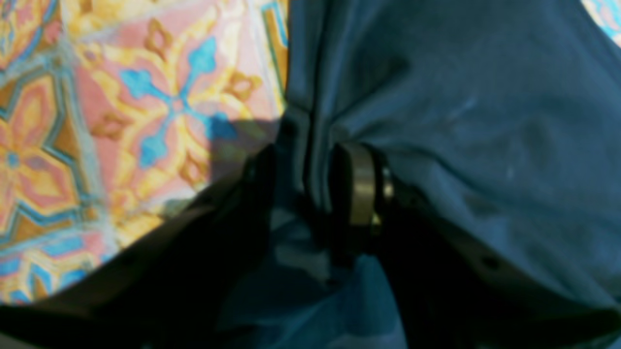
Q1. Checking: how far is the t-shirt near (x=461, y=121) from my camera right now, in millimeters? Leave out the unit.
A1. 110

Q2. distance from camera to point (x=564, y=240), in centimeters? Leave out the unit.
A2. 11

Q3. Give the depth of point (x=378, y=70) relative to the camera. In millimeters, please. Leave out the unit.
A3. 111

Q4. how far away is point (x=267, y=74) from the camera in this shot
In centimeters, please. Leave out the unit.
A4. 12

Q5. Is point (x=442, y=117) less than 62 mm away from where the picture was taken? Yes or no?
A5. no

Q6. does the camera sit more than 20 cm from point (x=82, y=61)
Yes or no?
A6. no

